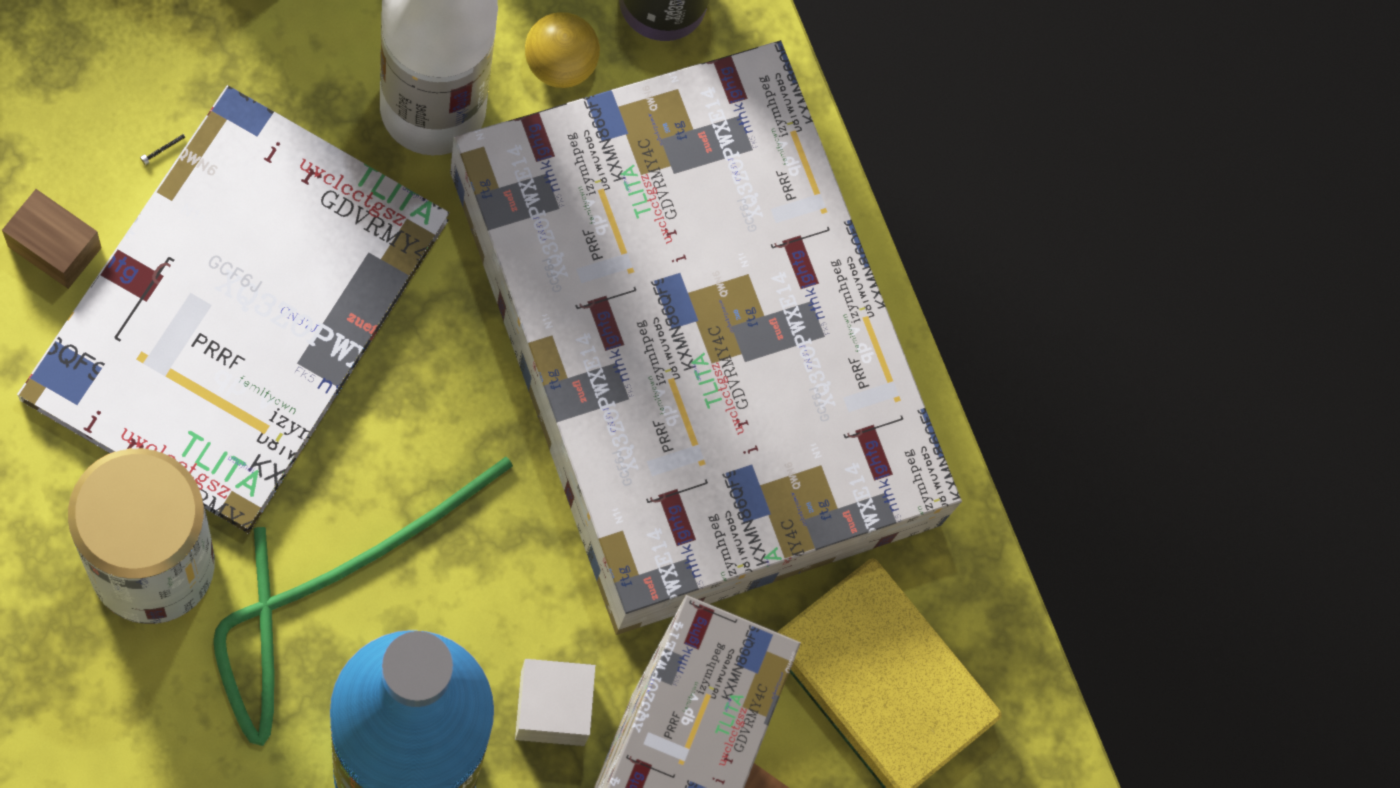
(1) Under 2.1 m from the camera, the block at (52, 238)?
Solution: yes
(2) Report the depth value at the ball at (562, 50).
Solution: 1.57 m
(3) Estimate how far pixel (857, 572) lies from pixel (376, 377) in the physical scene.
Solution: 0.28 m
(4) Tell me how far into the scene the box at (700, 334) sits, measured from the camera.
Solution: 1.51 m
